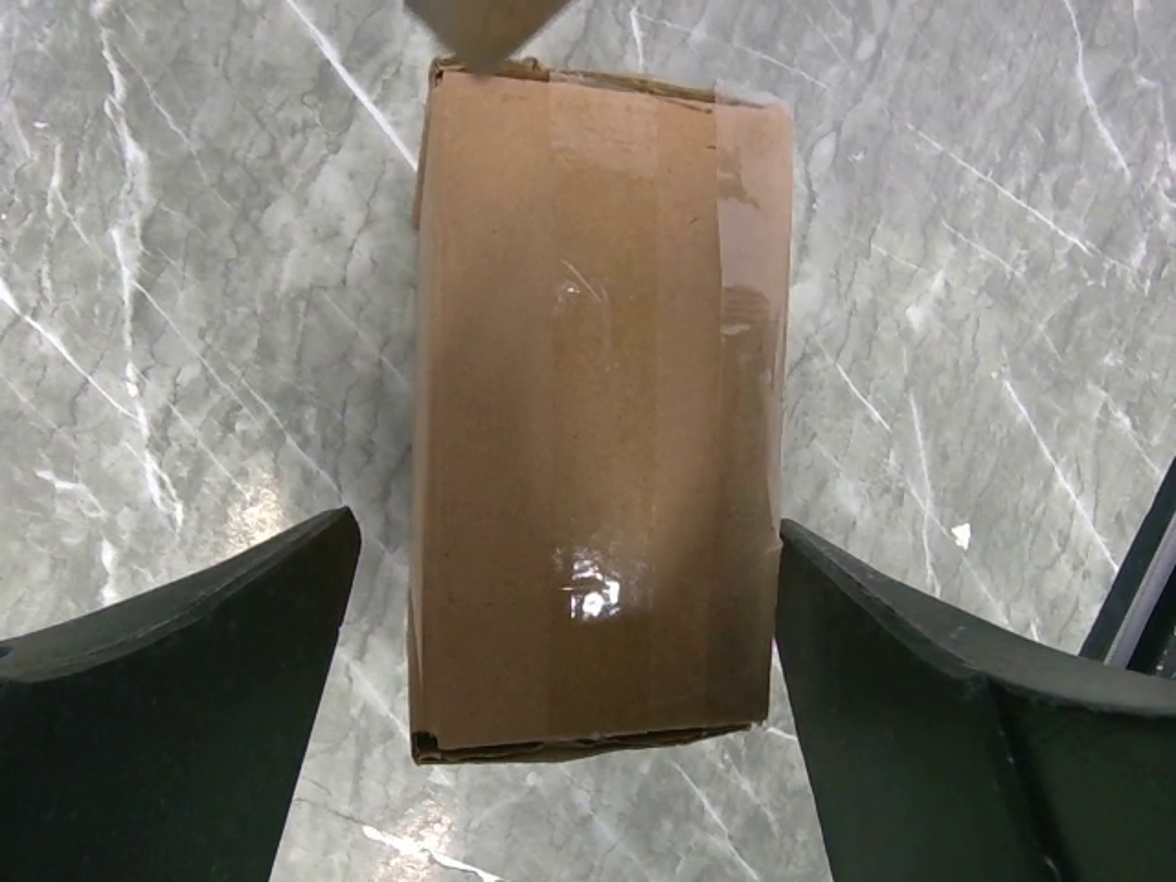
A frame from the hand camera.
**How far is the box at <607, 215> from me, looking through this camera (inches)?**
The box at <607, 215> sits about 4.5 in away.

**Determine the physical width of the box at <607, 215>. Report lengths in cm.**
It measures about 6.1 cm.

